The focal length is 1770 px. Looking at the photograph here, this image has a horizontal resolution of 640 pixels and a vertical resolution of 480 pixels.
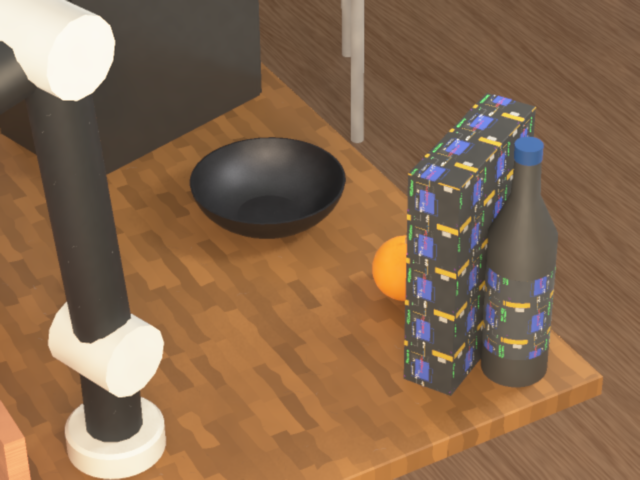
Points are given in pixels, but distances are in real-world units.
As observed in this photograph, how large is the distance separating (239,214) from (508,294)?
474mm

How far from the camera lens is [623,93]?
13.406 ft

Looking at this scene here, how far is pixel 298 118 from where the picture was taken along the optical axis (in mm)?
2474

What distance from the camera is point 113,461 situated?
6.132ft

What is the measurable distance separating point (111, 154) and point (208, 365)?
43.2 cm

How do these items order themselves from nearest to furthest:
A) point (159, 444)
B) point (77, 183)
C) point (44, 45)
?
point (44, 45) < point (77, 183) < point (159, 444)

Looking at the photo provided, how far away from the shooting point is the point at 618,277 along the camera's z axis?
11.537 feet

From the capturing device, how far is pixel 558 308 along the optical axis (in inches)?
135.34

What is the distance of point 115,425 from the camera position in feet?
6.13

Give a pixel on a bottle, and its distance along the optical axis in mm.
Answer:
(520, 277), 1912 mm

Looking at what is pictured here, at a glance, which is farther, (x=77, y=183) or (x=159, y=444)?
(x=159, y=444)

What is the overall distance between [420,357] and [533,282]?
0.16 meters

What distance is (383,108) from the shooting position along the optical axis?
404.4 cm

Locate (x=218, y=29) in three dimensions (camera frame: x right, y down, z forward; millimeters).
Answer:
(-138, -285, 2405)

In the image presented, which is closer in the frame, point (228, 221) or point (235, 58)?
point (228, 221)

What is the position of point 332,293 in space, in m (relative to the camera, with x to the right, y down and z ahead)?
(0.015, 0.065, 2.148)

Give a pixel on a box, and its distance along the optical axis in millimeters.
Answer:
(456,239), 1865 millimeters

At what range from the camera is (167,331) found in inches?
82.33

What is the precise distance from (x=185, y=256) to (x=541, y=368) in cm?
48.4
